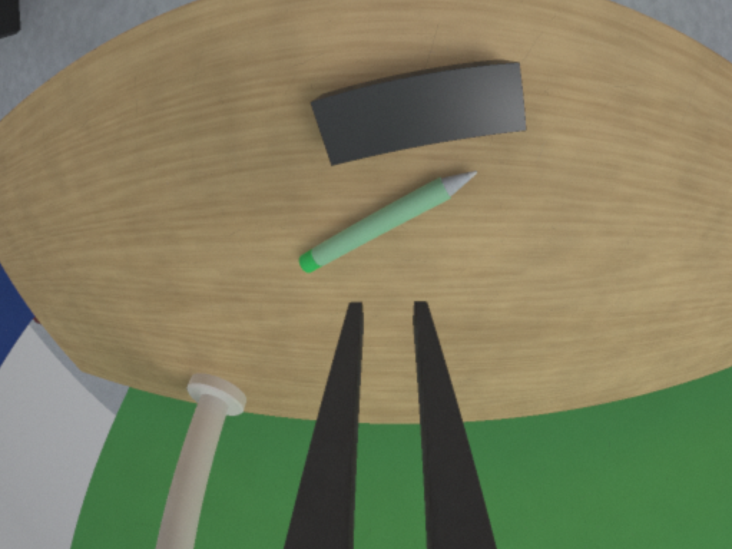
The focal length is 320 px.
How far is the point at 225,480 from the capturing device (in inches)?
20.09

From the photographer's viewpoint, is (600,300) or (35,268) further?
(35,268)

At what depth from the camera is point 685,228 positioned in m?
0.194

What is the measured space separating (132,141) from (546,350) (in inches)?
17.40

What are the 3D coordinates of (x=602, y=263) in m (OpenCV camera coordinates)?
(0.207, -0.009, 0.230)

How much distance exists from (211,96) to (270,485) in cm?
62.3

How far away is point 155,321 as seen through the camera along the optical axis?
13.09 inches

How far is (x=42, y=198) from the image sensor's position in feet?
0.741

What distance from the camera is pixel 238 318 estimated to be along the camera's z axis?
309mm

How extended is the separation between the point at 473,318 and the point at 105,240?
14.87 inches

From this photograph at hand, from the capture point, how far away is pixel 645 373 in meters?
0.348

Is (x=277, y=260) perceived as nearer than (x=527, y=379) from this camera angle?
Yes

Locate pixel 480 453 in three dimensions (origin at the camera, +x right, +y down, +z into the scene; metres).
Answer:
(0.217, 0.349, 0.531)

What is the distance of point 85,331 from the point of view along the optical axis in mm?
385

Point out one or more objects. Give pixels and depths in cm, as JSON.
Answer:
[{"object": "marker", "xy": [384, 221], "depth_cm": 20.8}, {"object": "block", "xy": [420, 109], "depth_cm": 14.5}]

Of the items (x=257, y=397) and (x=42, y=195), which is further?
(x=257, y=397)

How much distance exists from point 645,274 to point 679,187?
0.097 m

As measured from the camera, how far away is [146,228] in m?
0.244
